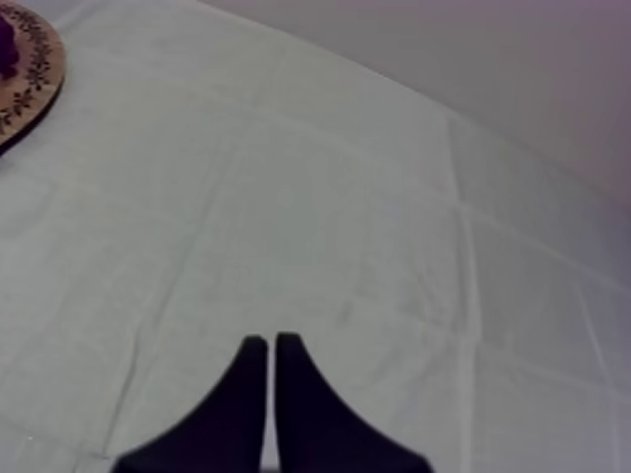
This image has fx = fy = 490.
Input: Depth-wise, which is further back, the spot at (210, 420) or the spot at (134, 413)?
Output: spot at (134, 413)
Input: How far does the camera sit from the board in centimeters? Round it. Number only. If it isn't there, say "unknown".
Output: 36
